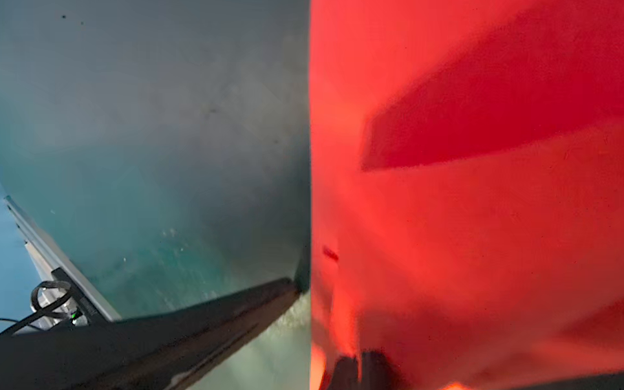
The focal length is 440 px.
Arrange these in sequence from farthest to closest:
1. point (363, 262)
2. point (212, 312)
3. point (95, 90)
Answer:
1. point (95, 90)
2. point (212, 312)
3. point (363, 262)

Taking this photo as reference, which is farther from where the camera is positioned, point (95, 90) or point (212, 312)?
point (95, 90)

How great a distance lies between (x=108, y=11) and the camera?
0.474 ft

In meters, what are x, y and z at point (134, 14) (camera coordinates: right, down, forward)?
(-0.054, -0.052, 0.132)

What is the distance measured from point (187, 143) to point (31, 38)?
13.9 centimetres

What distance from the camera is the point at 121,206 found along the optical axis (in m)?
0.235

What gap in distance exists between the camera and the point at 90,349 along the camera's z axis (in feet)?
0.359

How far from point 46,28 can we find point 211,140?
0.124 metres

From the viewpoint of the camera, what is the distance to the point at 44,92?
0.254 meters

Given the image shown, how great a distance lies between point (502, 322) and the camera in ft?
0.249

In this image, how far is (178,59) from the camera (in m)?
0.125

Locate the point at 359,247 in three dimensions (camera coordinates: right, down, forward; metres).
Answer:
(0.011, 0.010, 0.095)

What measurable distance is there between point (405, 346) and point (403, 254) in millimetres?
21

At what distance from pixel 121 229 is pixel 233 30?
0.619ft

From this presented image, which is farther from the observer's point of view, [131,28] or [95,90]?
[95,90]

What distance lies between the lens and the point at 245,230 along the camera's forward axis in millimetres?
144

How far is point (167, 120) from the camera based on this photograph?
14.9cm

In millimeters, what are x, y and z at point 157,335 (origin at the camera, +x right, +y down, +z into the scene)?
(-37, 31, 115)

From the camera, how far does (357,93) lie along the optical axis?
7.8cm

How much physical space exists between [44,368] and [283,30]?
86 mm

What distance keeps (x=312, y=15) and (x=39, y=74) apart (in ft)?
0.744

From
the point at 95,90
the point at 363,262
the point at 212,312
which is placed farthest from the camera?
the point at 95,90
